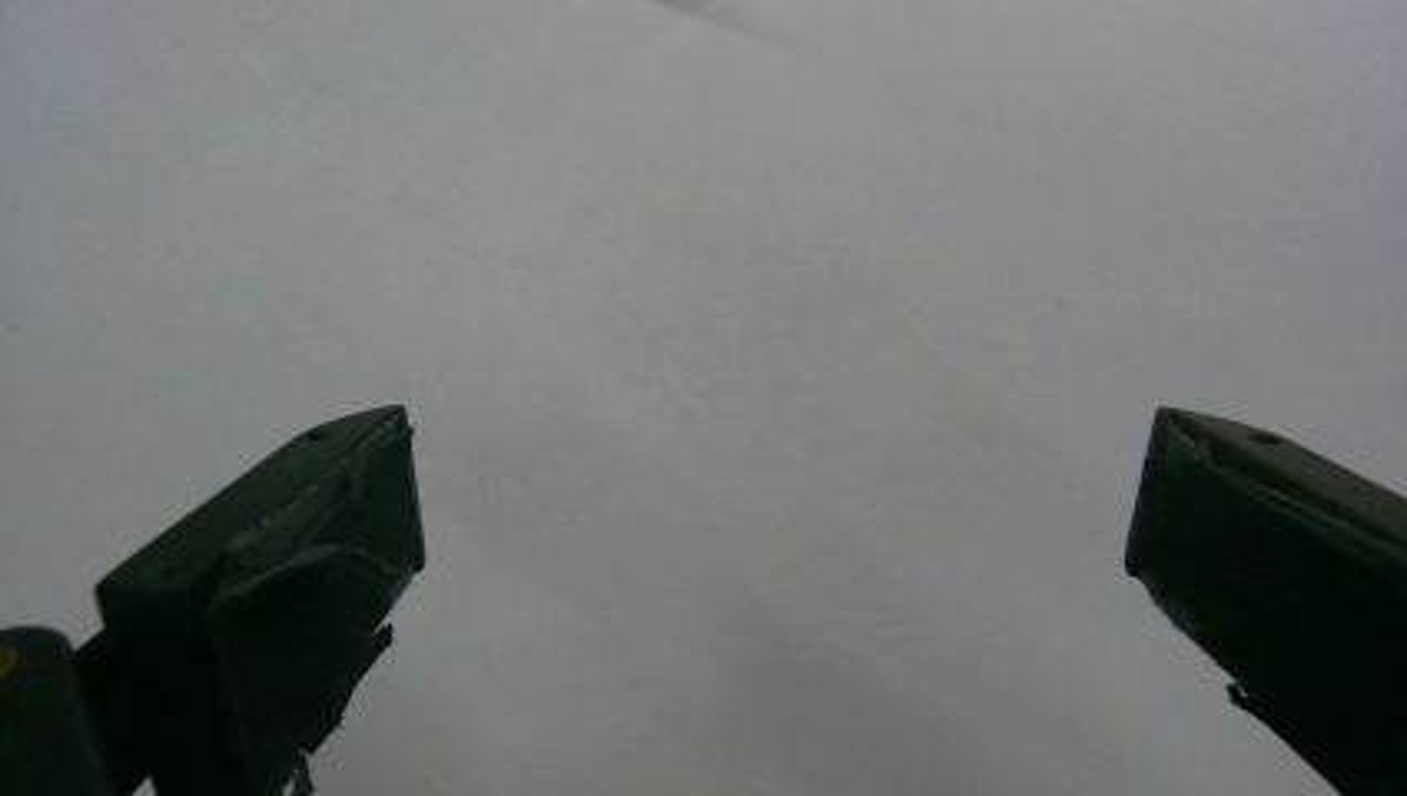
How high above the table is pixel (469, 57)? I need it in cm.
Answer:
0.0
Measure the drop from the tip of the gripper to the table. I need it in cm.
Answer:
6.5
